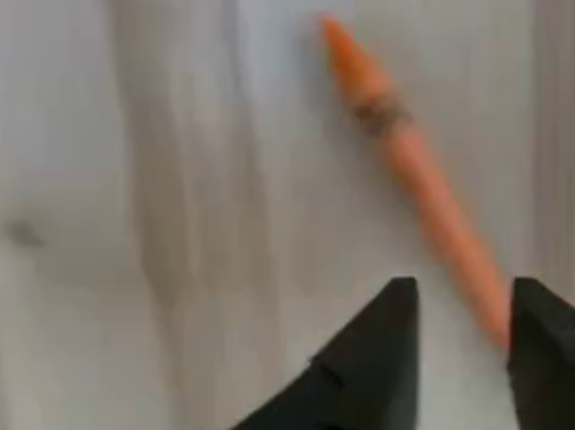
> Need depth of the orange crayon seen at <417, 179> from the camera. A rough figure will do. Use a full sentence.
The distance between the camera and the orange crayon seen at <417, 179> comes out to 130 millimetres.
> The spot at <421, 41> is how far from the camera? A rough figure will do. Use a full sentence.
The estimated depth of the spot at <421, 41> from the camera is 127 millimetres.
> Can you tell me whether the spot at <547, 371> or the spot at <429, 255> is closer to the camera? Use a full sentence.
Of the spot at <547, 371> and the spot at <429, 255>, the shallower in depth is the spot at <547, 371>.
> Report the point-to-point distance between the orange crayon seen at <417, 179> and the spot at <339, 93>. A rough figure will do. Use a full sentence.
The distance separating the orange crayon seen at <417, 179> and the spot at <339, 93> is roughly 23 millimetres.
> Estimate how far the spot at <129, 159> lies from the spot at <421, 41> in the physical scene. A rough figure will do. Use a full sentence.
The distance separating the spot at <421, 41> and the spot at <129, 159> is roughly 63 millimetres.
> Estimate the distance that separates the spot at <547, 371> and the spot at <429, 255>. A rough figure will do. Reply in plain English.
Straight-line distance, the spot at <547, 371> to the spot at <429, 255>: 59 millimetres.
